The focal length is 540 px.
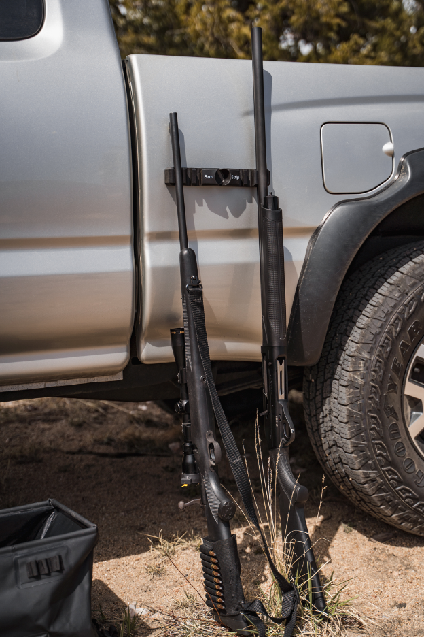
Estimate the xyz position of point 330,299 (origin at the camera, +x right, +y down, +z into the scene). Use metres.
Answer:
(0.40, -0.06, 1.81)

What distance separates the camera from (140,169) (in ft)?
5.33

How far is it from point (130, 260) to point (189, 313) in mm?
246

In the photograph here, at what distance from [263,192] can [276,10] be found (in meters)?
4.65

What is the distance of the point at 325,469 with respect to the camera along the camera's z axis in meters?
1.97

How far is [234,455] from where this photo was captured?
4.93ft

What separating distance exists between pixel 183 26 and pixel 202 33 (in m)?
0.53

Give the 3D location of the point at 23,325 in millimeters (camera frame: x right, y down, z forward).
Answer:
(-555, 21, 1579)

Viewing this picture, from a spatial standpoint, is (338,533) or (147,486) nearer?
(338,533)

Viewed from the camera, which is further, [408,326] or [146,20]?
[146,20]

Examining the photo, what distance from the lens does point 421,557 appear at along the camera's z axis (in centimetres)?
192

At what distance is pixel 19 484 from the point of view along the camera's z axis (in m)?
2.50

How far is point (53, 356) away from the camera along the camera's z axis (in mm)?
1647

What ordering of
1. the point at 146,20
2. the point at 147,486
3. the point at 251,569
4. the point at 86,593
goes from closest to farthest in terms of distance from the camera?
1. the point at 86,593
2. the point at 251,569
3. the point at 147,486
4. the point at 146,20

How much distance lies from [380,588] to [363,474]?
1.17ft

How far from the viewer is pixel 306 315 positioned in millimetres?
1806

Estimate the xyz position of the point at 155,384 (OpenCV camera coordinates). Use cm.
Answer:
(-20, 23, 189)

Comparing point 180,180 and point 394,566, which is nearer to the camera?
point 180,180

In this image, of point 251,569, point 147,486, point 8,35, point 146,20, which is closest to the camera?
point 8,35

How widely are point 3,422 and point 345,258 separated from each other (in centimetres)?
252

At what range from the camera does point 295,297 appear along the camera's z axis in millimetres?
1816

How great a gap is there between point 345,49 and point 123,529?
5.18 meters

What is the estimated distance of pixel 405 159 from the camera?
1836 millimetres
